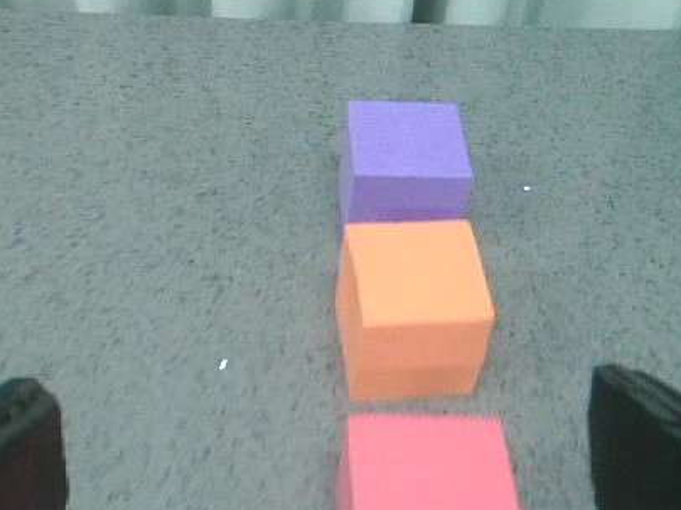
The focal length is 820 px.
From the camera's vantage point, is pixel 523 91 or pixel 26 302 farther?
pixel 523 91

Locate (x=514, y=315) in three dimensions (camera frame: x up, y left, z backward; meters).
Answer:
(-0.031, -0.090, -0.430)

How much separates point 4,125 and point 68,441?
22.2 cm

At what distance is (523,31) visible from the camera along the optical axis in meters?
0.608

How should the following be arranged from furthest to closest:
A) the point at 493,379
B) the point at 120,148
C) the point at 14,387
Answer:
1. the point at 120,148
2. the point at 493,379
3. the point at 14,387

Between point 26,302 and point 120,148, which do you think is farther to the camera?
point 120,148

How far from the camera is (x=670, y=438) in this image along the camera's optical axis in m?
0.090

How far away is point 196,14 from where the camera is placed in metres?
0.625

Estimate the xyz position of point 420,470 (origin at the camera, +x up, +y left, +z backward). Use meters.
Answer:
(-0.078, -0.029, -0.300)

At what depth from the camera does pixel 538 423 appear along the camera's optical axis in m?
0.387

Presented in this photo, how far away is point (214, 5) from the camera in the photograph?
59.6 cm

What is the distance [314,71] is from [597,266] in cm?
22.7

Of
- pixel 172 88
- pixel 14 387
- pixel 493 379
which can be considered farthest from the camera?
pixel 172 88

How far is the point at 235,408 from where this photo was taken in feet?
1.246

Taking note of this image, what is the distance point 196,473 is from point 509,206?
9.40 inches

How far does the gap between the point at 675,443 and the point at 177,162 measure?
0.424m

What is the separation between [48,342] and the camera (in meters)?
0.395

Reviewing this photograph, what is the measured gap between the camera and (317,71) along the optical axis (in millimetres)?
555

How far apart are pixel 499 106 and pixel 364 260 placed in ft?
0.743

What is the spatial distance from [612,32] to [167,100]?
0.331 meters

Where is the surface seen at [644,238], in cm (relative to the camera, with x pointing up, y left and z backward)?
(1.0, -17.3, -47.6)

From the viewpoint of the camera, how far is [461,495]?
295mm

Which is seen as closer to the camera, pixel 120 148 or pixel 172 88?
pixel 120 148
